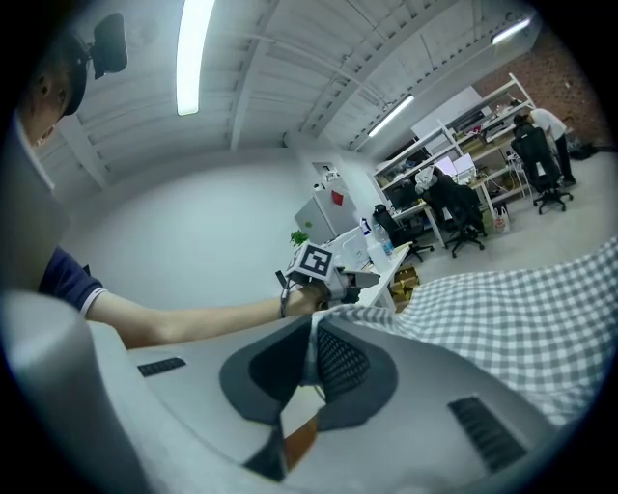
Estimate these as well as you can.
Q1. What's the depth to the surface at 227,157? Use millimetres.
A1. 1601 mm

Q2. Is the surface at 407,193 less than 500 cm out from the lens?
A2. Yes

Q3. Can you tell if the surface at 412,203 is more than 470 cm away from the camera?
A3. No

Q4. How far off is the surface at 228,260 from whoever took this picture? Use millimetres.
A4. 1339 mm

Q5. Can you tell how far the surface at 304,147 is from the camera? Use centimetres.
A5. 208.1 cm

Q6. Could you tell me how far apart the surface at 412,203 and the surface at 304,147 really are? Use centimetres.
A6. 240.2 cm

